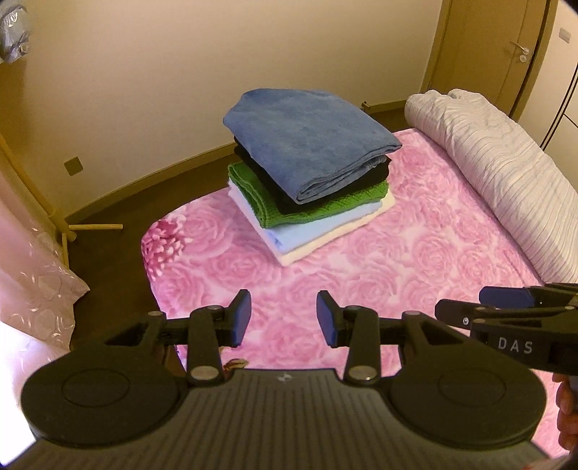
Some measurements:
Can you tell how far the point at <232, 36> is from the camera?
[A] 101.4 centimeters
[B] 67.2 centimeters
Answer: A
Can you tell how far the point at <400, 59> is from the camera?
[A] 329.9 centimeters
[B] 159.9 centimeters
Answer: B
Can you tell how far the point at <273, 317> is from the camera?
[A] 73.1 centimeters
[B] 43.9 centimeters
[C] 26.3 centimeters
[D] 121.7 centimeters
Answer: B
Can you tell how far the point at <241, 220> is from the camera?
[A] 54.4 centimeters
[B] 117.8 centimeters
Answer: A
